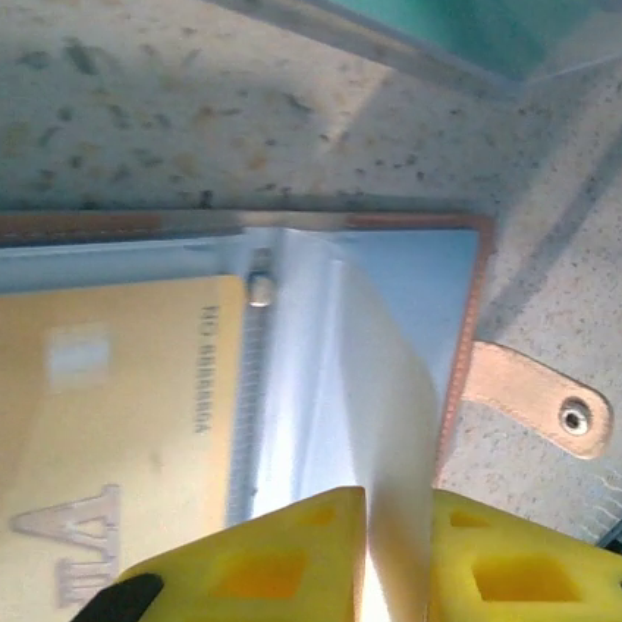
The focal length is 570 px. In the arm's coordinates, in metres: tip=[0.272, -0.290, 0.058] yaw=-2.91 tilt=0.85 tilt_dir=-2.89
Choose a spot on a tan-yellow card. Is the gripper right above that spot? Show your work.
Tan-yellow card: at (59, 442)
Where the gripper would land: (252, 423)
Offset right in the picture: about -0.034 m
Offset up in the picture: about 0.016 m, after correcting for the viewing angle (in raw pixels, the point is below the landing spot)
Picture right, in the arm's axes = (cos(yaw), sin(yaw)) = (cos(-2.91), sin(-2.91)) = (-0.973, -0.230)
Picture up, in the arm's axes = (-sin(yaw), cos(yaw)) = (0.230, -0.973)
Move = offset right * picture right + offset up * picture up = -0.034 * (-0.973, -0.230) + 0.016 * (0.230, -0.973) = (0.037, -0.008) m
Target = tip + move = (0.272, -0.290) + (0.037, -0.008) = (0.309, -0.298) m
Distance to move = sqrt(0.037^2 + (-0.008)^2) = 0.038 m
Lined up (within 0.02 m)? 0.038 >= 0.02, so no
